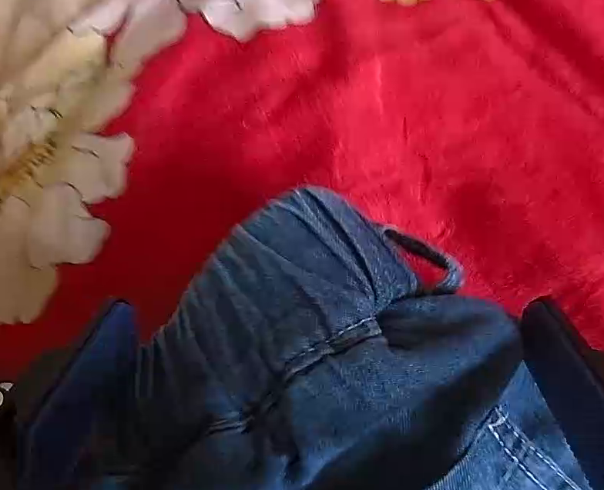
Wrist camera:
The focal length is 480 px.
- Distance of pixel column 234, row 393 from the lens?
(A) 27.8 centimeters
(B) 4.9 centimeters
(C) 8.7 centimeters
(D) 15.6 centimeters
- (C)
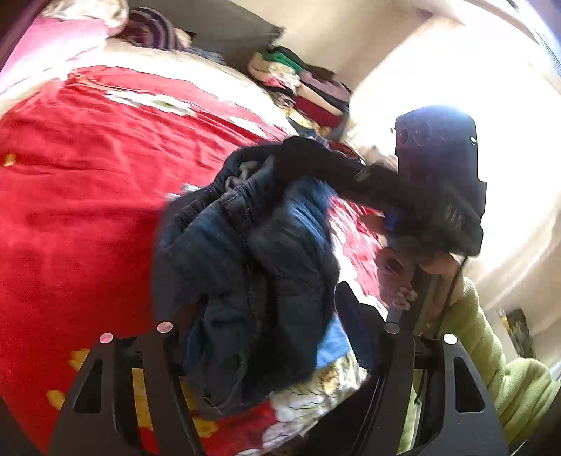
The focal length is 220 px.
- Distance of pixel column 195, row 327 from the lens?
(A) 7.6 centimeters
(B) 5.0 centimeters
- (A)
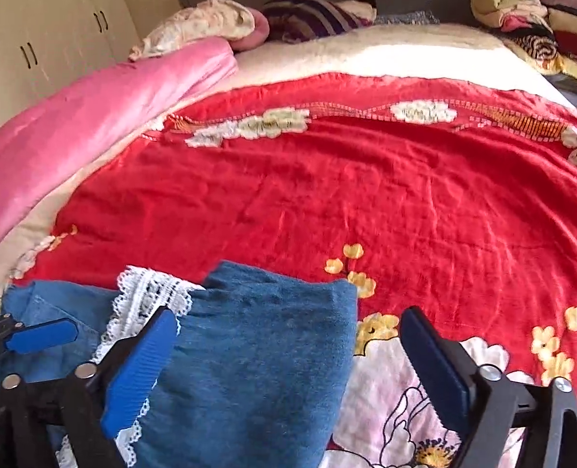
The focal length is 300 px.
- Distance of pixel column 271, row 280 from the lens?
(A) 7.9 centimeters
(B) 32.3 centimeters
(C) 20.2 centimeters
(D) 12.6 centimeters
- (C)
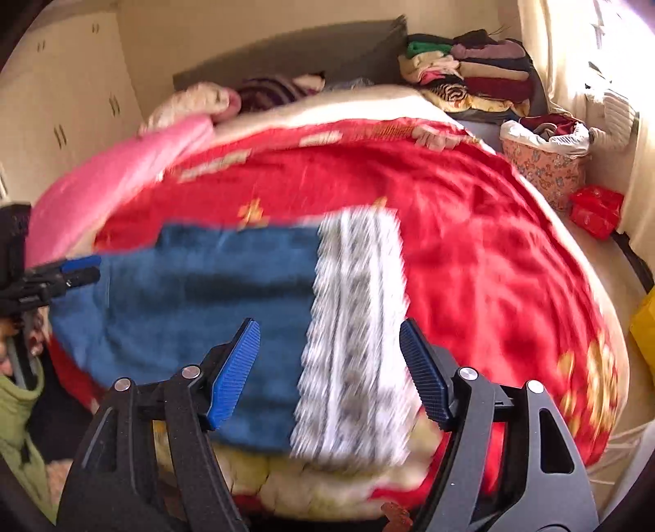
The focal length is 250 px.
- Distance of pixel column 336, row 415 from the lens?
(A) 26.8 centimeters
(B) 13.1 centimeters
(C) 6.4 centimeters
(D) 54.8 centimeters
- (B)
